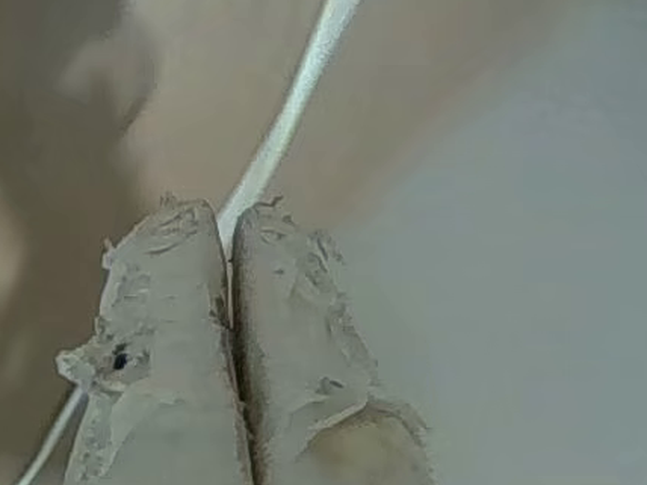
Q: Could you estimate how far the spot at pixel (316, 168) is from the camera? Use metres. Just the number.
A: 0.621
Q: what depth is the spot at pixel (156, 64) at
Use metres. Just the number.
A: 0.538
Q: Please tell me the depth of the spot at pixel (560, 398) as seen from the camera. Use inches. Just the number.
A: 21.1
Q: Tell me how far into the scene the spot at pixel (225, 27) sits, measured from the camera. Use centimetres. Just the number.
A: 54.6
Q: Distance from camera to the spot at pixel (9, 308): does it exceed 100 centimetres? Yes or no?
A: no
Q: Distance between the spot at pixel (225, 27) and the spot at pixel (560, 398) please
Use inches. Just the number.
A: 10.5
